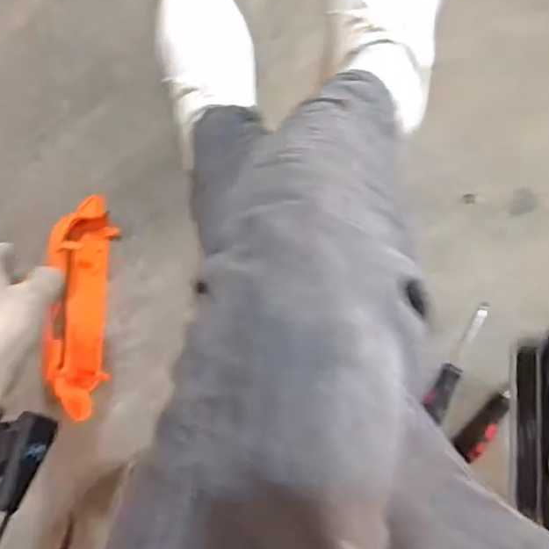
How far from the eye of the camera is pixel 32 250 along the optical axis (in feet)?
2.56

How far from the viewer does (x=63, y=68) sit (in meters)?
0.76

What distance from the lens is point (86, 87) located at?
30.40 inches

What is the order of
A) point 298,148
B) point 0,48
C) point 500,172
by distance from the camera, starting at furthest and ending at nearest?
point 500,172, point 0,48, point 298,148

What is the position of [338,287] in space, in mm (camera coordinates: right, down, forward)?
(27, 6, 278)

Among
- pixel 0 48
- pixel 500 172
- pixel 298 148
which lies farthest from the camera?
pixel 500 172

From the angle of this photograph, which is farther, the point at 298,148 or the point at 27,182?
the point at 27,182

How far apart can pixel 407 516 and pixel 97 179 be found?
1.863 ft

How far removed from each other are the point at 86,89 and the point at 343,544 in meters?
0.66

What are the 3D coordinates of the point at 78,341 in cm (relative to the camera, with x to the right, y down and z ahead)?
(-24.8, 8.4, 80.5)

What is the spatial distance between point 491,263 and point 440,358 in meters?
0.15

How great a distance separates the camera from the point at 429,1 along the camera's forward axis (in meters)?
0.60

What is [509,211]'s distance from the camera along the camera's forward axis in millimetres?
894

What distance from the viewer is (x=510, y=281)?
906 millimetres

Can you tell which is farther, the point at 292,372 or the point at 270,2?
the point at 270,2

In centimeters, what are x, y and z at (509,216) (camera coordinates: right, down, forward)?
(31.6, -7.9, 89.4)

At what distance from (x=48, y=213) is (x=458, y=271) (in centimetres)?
54.3

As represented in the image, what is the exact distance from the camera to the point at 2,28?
2.466 ft

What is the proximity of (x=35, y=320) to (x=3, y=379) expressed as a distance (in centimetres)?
5.7

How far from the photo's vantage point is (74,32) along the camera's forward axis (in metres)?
0.76

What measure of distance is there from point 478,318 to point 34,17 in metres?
0.69

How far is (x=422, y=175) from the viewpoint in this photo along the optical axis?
85.7cm

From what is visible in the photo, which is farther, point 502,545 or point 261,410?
point 502,545
